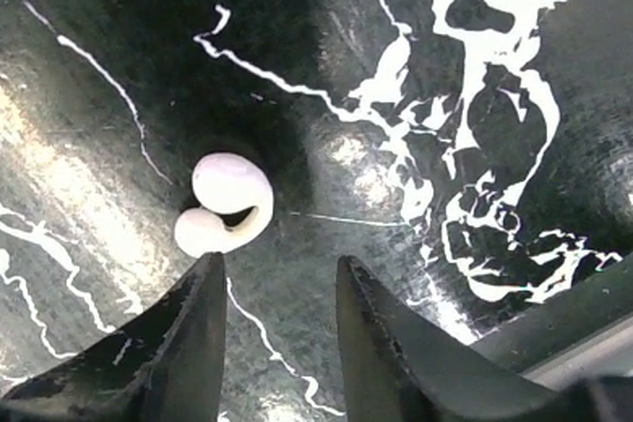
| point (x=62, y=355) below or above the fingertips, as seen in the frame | Below |
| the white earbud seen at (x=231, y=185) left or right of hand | Left |
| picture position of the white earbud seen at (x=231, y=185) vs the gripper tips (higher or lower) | Higher |
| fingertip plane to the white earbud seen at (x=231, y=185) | 2 cm |
